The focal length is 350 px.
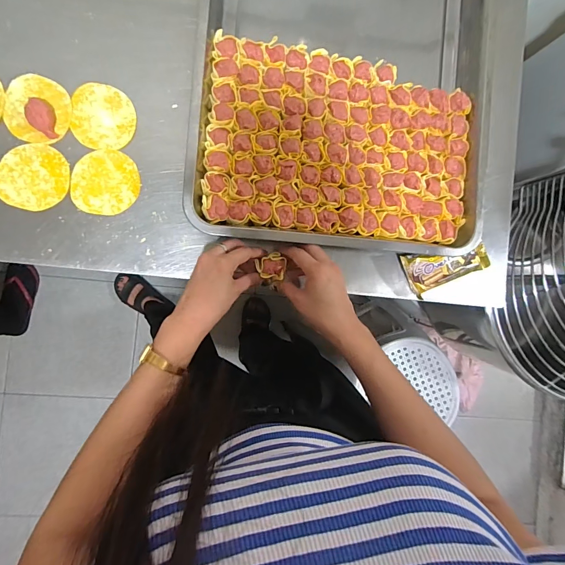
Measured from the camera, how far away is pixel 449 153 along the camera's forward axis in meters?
0.48

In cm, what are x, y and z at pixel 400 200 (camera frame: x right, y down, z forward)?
(15.8, -11.3, 47.7)

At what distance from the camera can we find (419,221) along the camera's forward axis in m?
0.48

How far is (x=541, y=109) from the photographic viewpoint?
745mm

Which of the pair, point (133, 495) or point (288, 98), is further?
point (288, 98)

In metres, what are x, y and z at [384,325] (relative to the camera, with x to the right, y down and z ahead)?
(0.377, 0.154, 1.342)

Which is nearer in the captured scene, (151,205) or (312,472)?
(312,472)

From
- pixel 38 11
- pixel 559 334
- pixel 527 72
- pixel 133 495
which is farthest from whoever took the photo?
pixel 527 72

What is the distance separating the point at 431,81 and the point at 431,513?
1.791 feet

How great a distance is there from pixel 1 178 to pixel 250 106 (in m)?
0.32

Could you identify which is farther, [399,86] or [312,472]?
[399,86]

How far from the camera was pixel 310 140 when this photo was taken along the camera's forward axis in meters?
0.46

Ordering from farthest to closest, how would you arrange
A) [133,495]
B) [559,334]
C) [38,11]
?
1. [559,334]
2. [38,11]
3. [133,495]

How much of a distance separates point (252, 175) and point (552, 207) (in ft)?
1.88

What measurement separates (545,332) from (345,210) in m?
0.51

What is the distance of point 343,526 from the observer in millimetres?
194

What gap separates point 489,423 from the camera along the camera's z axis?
4.676 ft

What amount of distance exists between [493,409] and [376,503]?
4.874 ft

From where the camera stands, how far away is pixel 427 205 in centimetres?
47.6

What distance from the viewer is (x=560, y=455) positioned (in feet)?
4.52

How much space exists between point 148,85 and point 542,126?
785 millimetres

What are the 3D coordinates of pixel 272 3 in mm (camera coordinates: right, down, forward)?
(-16, -401, 486)

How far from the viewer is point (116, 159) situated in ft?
1.46
